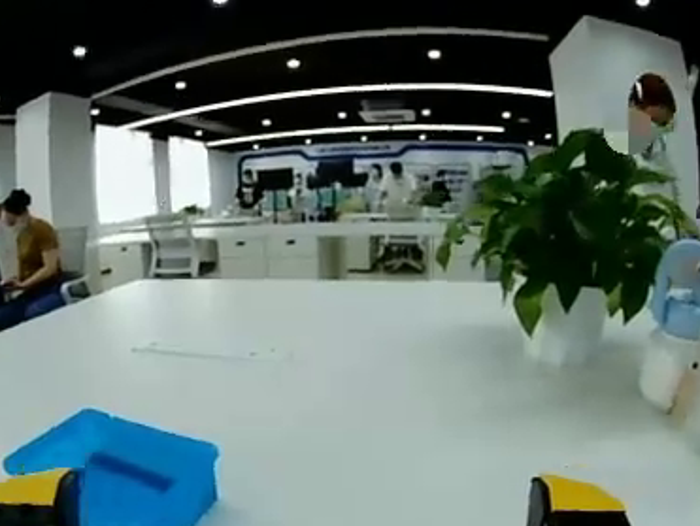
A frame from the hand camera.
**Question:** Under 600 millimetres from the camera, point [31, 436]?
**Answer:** yes

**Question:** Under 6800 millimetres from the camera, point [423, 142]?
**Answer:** yes

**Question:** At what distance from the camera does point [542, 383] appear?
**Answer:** 487 millimetres

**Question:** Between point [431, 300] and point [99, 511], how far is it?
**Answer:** 832 millimetres

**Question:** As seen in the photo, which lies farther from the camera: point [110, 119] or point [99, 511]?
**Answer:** point [110, 119]

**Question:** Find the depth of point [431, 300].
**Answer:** 951 millimetres

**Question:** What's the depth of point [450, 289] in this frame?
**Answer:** 1068 millimetres

